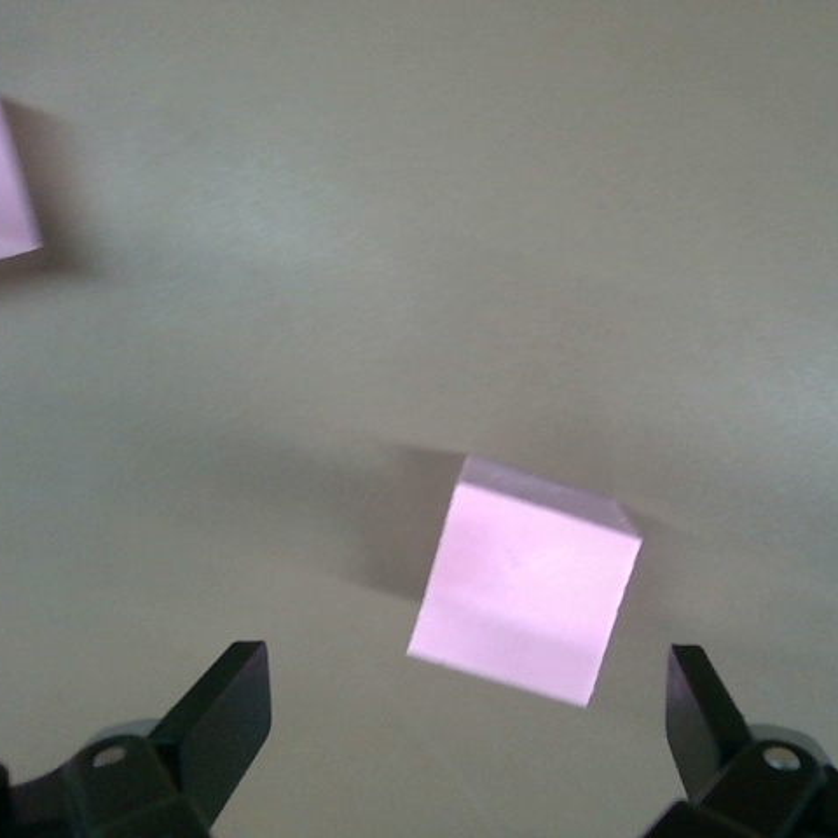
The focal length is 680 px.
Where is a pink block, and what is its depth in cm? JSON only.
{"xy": [536, 554], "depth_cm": 21.8}
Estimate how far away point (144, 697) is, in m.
0.29
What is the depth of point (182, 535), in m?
0.28
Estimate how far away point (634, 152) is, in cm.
26.2
